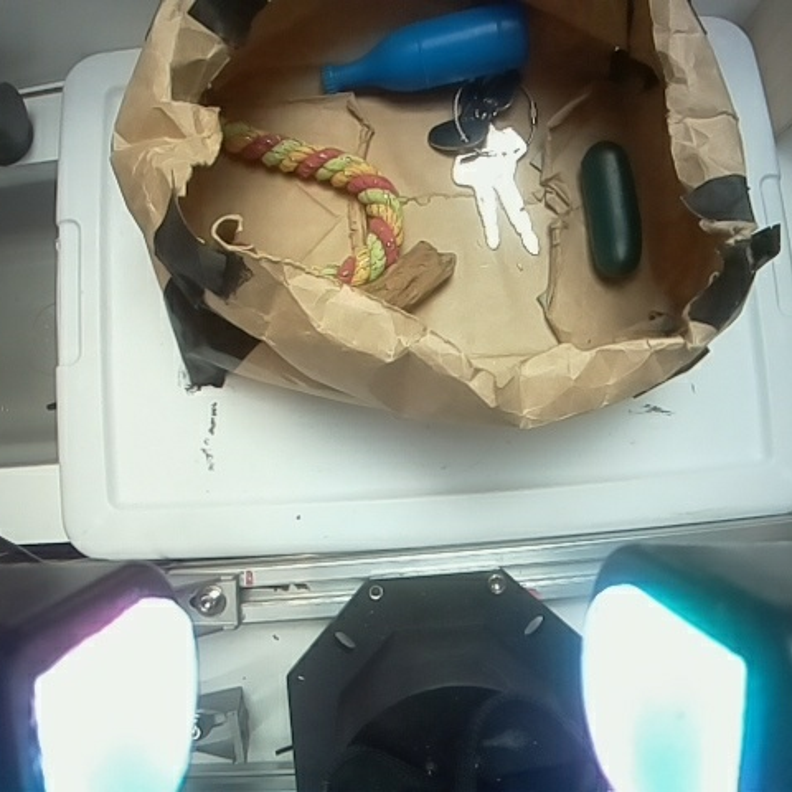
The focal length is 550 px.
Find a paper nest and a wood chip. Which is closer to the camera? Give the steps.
Paper nest: pixel (530, 388), depth ≈ 18.5 cm
Wood chip: pixel (416, 276), depth ≈ 28.4 cm
Comparison: 18.5 < 28.4
Answer: paper nest
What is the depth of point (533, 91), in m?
0.30
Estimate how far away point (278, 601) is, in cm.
28.2
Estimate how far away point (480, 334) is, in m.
0.30
